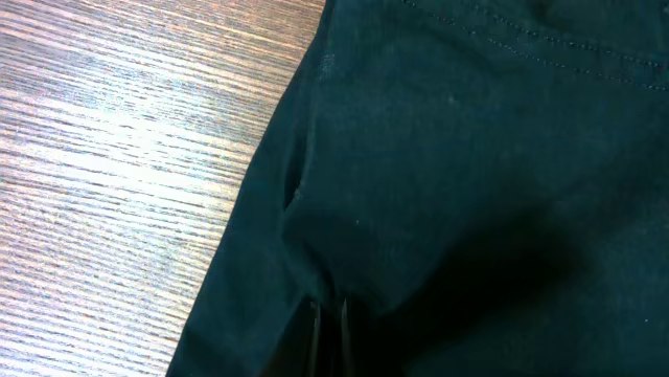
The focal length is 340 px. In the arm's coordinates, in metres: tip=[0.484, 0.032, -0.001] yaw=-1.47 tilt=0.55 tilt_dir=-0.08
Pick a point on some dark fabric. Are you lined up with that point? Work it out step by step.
Dark fabric: pixel (454, 194)
Going straight down, the gripper lands at: (329, 303)
Offset right in the image: about 0.041 m
Offset up in the image: about 0.034 m
Image right, in the arm's axes = (cos(yaw), sin(yaw)) = (cos(-1.47), sin(-1.47)) = (0.101, -0.995)
Image up, in the arm's axes = (-sin(yaw), cos(yaw)) = (0.995, 0.101)
Move = offset right * image right + offset up * image up = 0.041 * (0.101, -0.995) + 0.034 * (0.995, 0.101) = (0.038, -0.037) m
New position = tip + move = (0.484, 0.032) + (0.038, -0.037) = (0.522, -0.005) m
Distance to move = sqrt(0.038^2 + (-0.037)^2) = 0.053 m
Lined up (within 0.02 m)? 0.053 >= 0.02, so no
